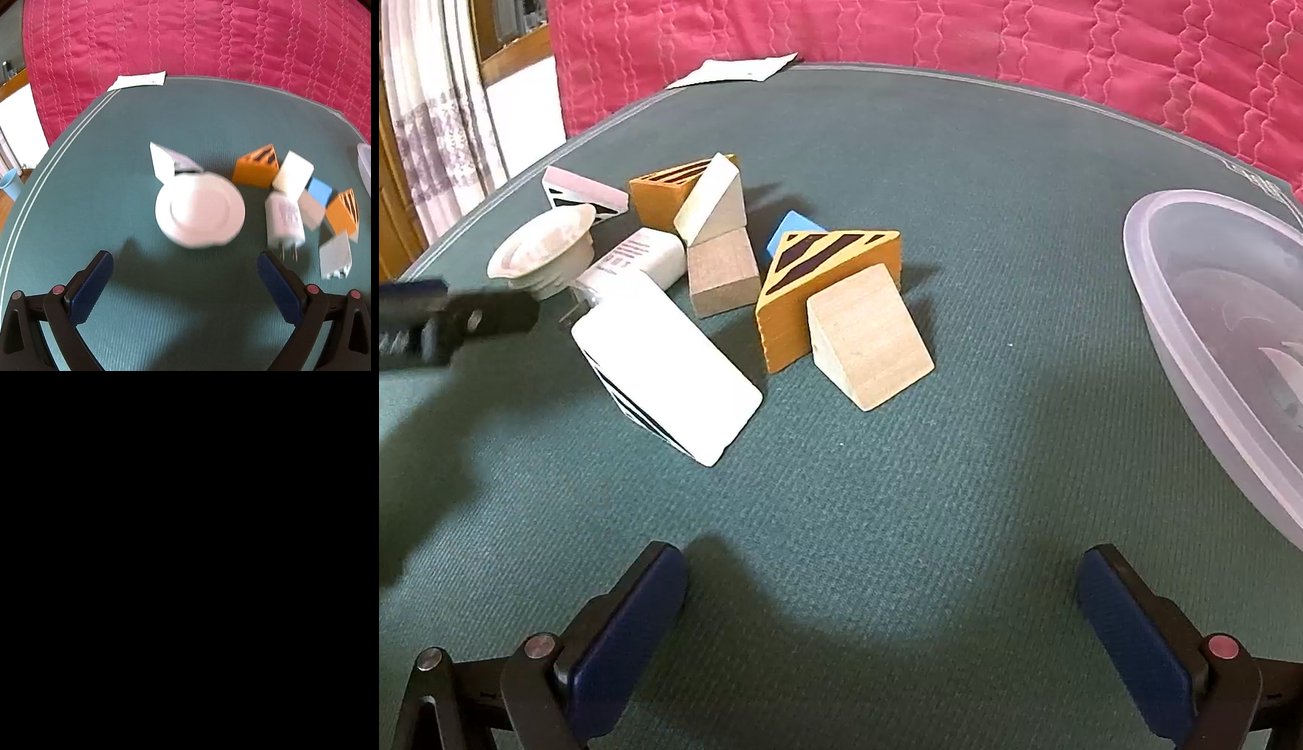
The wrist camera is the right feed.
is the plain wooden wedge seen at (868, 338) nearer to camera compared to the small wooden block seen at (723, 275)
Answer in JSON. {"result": true}
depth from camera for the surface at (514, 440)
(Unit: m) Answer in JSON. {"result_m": 0.142}
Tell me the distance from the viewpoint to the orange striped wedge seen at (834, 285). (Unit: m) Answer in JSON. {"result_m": 0.139}
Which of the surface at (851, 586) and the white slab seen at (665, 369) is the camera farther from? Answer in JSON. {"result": "white slab seen at (665, 369)"}
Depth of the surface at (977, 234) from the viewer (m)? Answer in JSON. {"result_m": 0.205}
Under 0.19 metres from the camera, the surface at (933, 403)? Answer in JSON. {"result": true}
